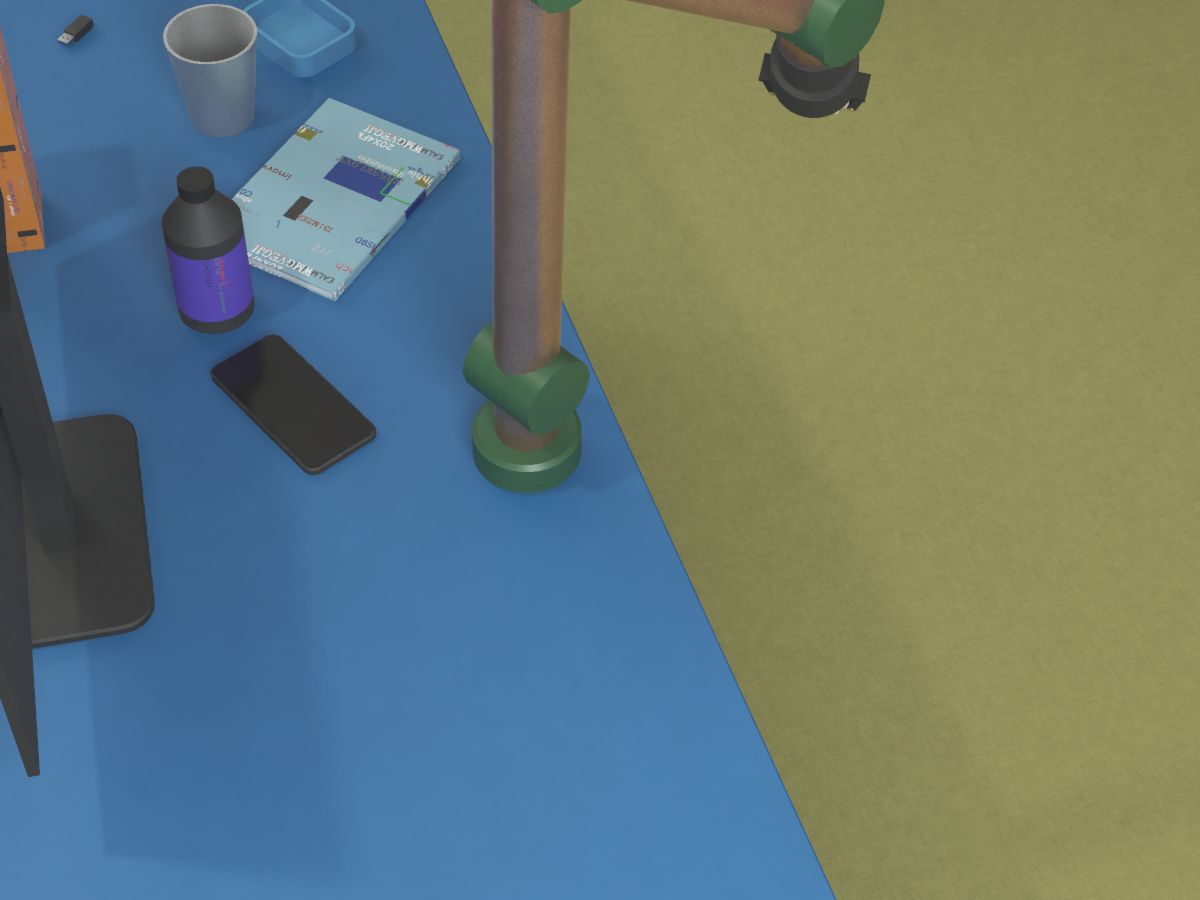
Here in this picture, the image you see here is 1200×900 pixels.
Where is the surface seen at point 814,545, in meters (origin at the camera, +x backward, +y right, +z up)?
(-2.837, 0.281, -0.125)

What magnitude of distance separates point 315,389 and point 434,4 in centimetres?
185.3

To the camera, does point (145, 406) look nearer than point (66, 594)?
No

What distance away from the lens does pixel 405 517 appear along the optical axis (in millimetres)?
1732

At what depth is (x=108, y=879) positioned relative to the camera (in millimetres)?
1521

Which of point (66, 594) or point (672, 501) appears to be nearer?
point (66, 594)

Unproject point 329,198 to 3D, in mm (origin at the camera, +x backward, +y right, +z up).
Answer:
(-1949, -244, 227)

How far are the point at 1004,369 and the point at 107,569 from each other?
167.4 centimetres

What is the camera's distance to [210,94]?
1963 millimetres

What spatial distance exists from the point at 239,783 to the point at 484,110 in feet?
6.416

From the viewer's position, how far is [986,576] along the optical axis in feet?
9.219

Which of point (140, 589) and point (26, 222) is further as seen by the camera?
point (26, 222)

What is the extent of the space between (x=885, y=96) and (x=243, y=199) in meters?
1.685

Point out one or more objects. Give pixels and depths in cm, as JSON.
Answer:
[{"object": "tray", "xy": [302, 34], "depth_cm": 210.5}, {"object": "plug", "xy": [76, 30], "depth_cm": 209.2}]

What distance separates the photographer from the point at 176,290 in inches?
72.19

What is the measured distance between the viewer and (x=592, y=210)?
10.598ft

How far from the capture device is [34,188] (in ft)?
6.235

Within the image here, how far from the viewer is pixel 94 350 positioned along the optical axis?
1.840m
